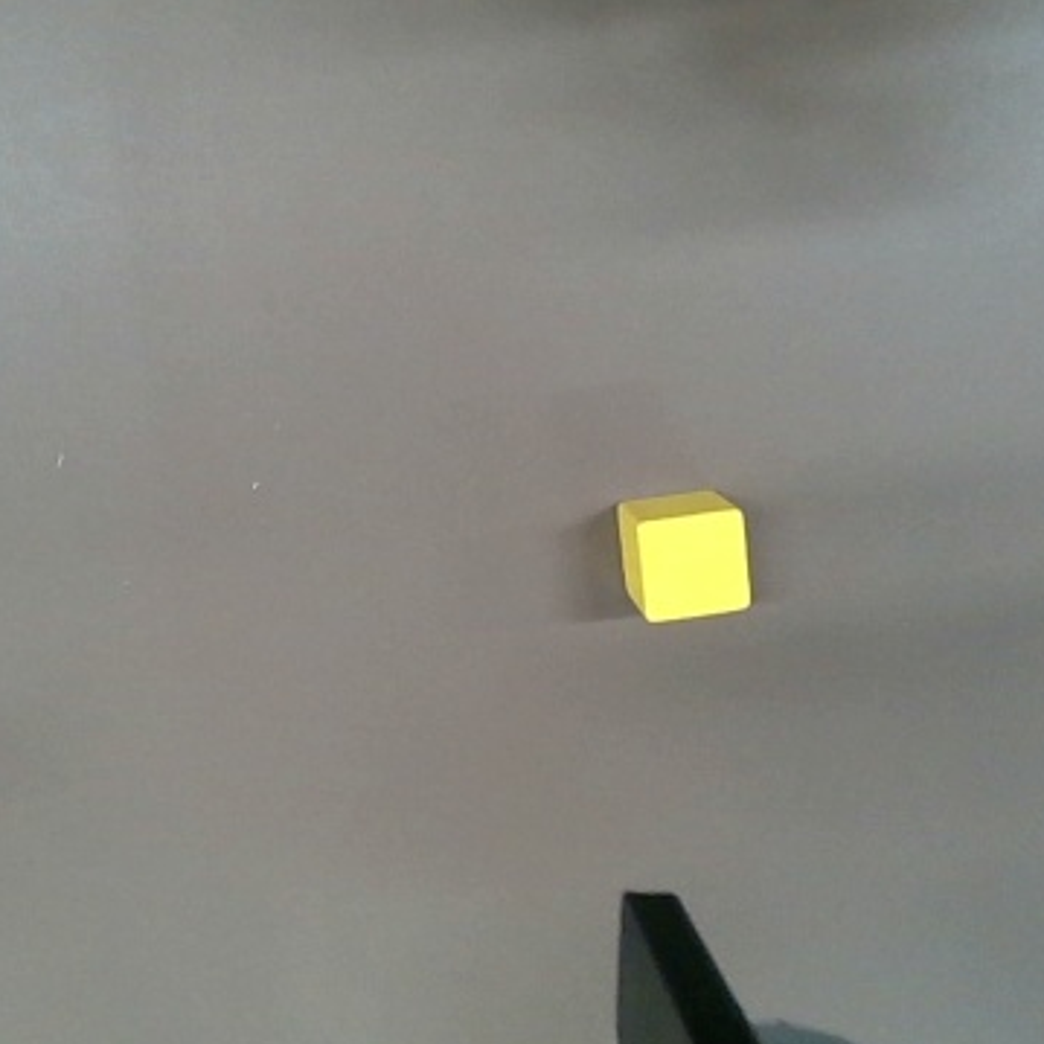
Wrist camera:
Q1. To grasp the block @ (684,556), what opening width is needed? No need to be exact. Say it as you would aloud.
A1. six centimetres

